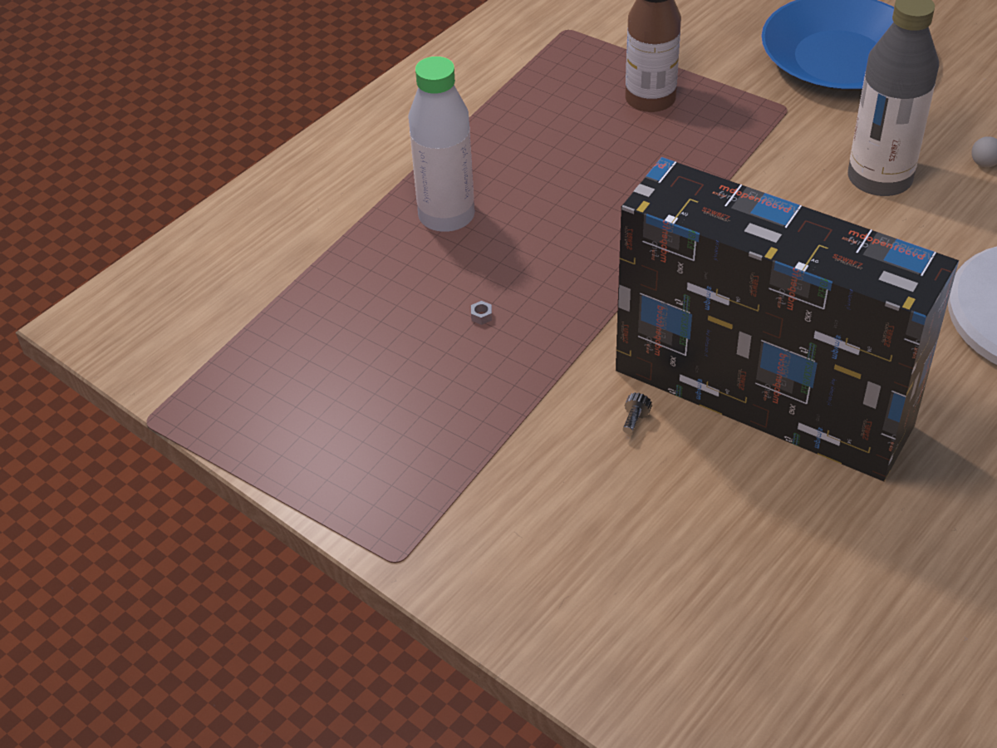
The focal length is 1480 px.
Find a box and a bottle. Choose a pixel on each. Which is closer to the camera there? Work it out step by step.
Box: pixel (778, 314), depth ~ 98.4 cm
Bottle: pixel (895, 102), depth ~ 117.0 cm
Depths: 98.4 < 117.0
Closer to the camera: box
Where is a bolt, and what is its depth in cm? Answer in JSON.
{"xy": [636, 410], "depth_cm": 107.4}
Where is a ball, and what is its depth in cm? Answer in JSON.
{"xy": [985, 151], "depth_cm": 124.3}
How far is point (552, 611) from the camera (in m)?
0.98
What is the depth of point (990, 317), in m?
1.12
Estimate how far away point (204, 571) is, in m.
2.16
